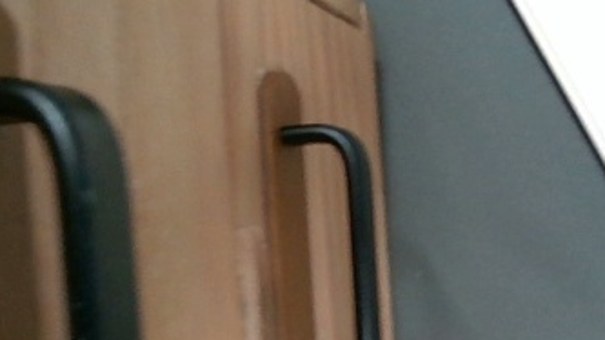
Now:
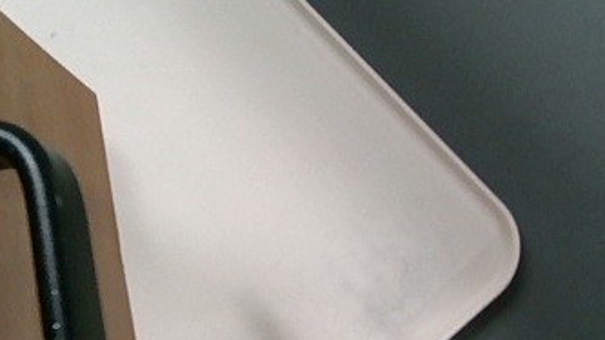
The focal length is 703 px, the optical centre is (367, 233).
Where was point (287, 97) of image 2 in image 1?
out of view
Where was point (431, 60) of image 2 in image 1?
out of view
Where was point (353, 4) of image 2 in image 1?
out of view
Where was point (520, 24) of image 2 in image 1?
out of view
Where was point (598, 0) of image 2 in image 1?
out of view
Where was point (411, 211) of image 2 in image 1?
out of view
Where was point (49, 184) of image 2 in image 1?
moved
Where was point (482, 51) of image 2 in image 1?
out of view
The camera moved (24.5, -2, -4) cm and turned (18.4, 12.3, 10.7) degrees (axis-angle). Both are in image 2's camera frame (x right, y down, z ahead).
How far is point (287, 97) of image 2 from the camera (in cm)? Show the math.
In image 1: out of view, so can't triangulate
Depth ≈ 42.4 cm
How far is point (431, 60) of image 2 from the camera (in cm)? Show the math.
In image 1: out of view, so can't triangulate
Depth ≈ 41.6 cm
